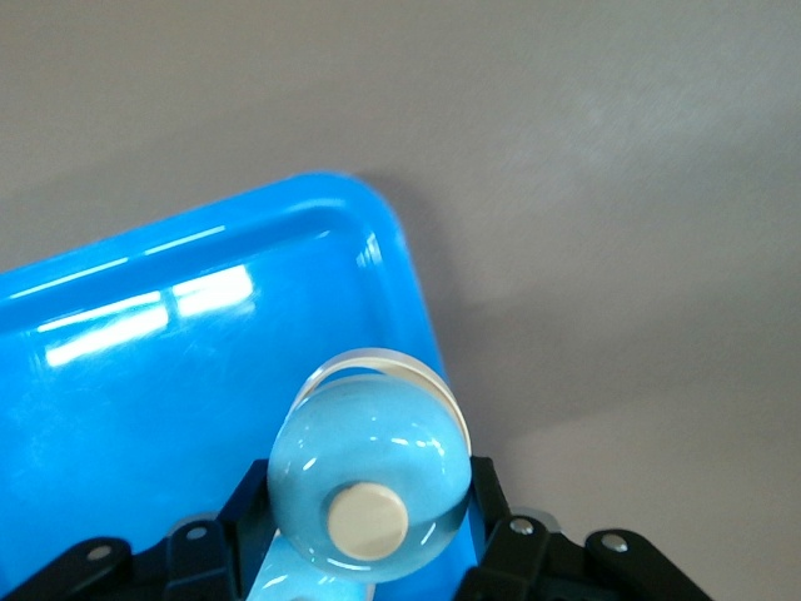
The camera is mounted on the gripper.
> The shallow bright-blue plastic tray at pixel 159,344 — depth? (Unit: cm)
24.5 centimeters
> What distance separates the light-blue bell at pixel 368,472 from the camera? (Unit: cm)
11.8 centimeters
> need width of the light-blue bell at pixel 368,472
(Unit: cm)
5.4 centimeters
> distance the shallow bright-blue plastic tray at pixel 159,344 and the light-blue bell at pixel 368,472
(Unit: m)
0.173 meters
